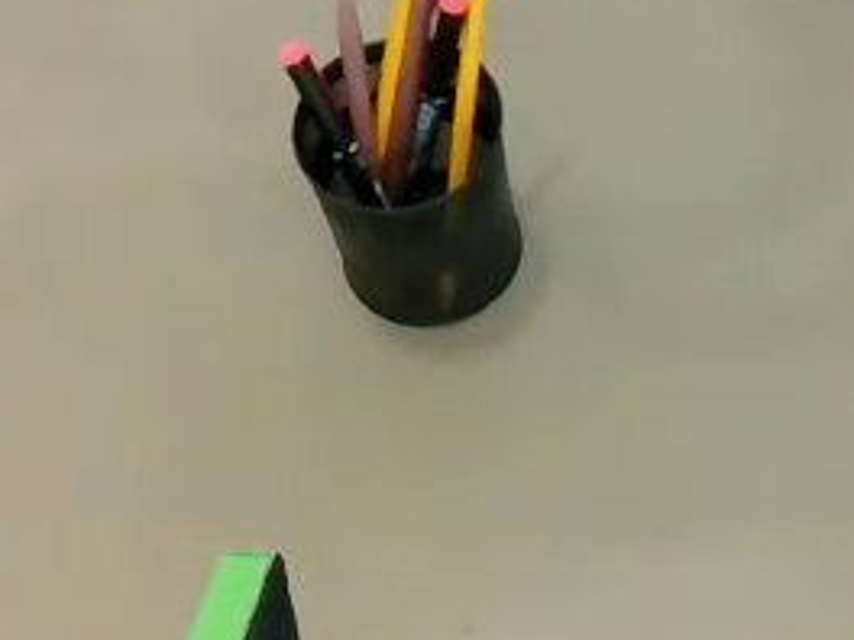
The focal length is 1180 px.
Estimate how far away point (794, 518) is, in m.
0.462
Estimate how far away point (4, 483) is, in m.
0.472
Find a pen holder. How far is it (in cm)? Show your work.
Location: (428, 260)
Opposite edges: (330, 226), (510, 188)
Size in pixels = √((510 − 330)² + (226 − 188)²) = 184 px
Real size ≈ 7.4 cm
Depth = focal length × real size / size in pixels = 1180 × 7.4 / 184 = 47.5 cm
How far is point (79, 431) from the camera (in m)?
0.484
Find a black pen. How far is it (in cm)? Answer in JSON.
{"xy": [299, 63], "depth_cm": 43.7}
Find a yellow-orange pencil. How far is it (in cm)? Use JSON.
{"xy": [470, 50], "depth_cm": 44.8}
